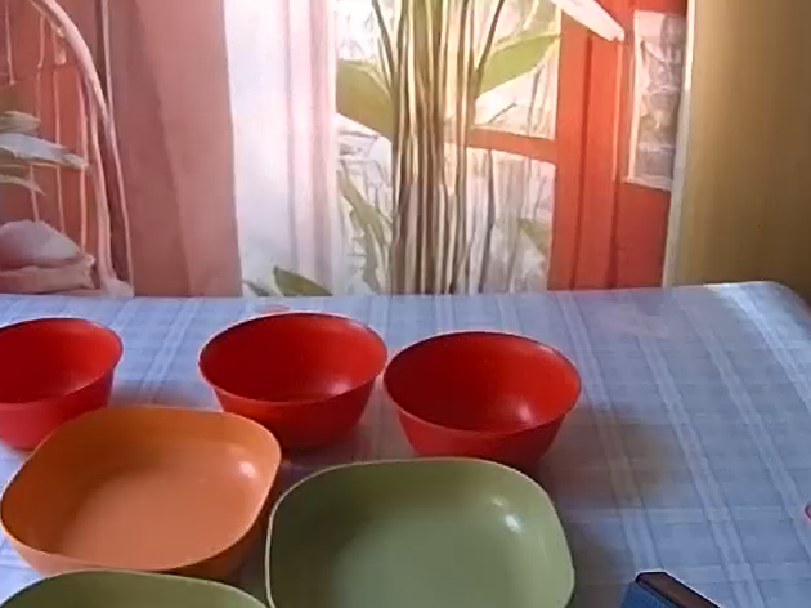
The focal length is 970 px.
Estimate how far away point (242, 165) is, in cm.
86.6
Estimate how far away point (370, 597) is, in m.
0.48
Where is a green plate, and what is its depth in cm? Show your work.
Position in the image: (398, 567)
Edge pixels: (266, 576), (569, 557)
Span in pixels = sqrt((569 - 266)^2 + (576 - 557)^2) = 304 px
Physical span: about 15.1 cm
Depth = focal length * physical span / span in pixels = 970 * 15.1 / 304 = 48.2 cm
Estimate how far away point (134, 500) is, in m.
0.56
